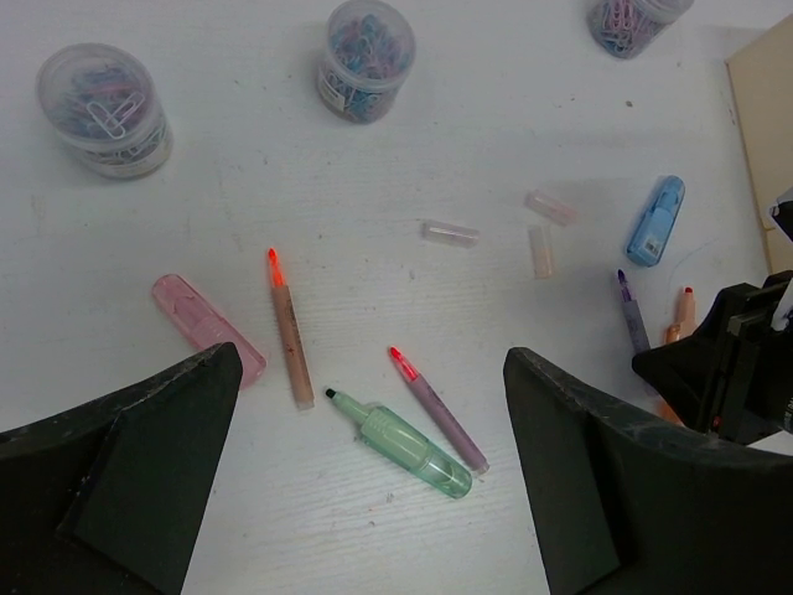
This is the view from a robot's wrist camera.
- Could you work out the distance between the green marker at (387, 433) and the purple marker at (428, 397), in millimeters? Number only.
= 37
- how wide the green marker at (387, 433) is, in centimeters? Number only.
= 2.5
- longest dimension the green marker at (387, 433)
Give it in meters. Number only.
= 0.115
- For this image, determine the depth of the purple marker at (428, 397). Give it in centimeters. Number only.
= 32.8
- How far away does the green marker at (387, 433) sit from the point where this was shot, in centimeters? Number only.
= 31.3
